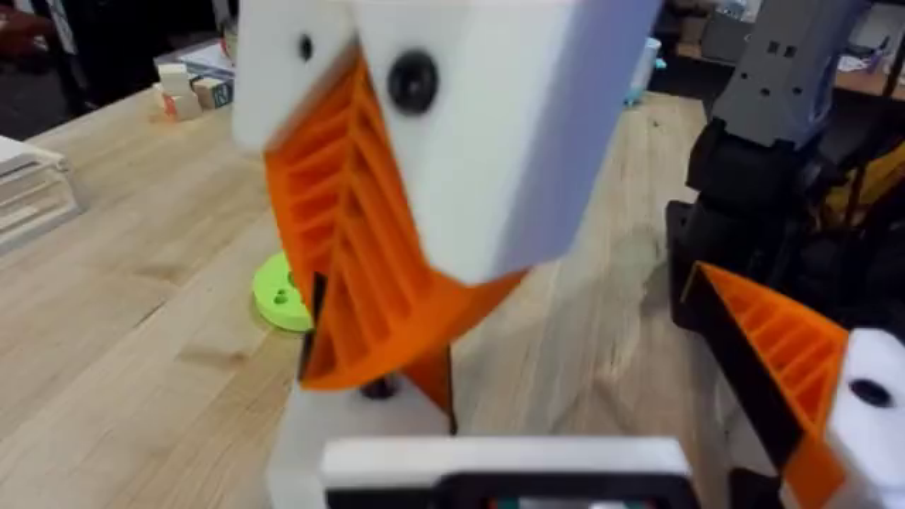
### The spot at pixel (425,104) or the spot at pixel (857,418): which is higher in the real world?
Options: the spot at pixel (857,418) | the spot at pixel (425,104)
the spot at pixel (425,104)

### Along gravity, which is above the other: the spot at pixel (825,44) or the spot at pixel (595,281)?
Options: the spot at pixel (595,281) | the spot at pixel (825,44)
the spot at pixel (825,44)

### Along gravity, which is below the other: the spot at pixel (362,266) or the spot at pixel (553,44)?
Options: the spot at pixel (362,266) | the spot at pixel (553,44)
the spot at pixel (362,266)

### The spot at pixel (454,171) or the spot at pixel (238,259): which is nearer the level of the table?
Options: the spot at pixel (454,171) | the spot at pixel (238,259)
the spot at pixel (238,259)

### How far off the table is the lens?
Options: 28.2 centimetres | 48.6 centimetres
28.2 centimetres

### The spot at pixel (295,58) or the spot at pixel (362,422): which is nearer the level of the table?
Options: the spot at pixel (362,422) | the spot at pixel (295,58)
the spot at pixel (362,422)

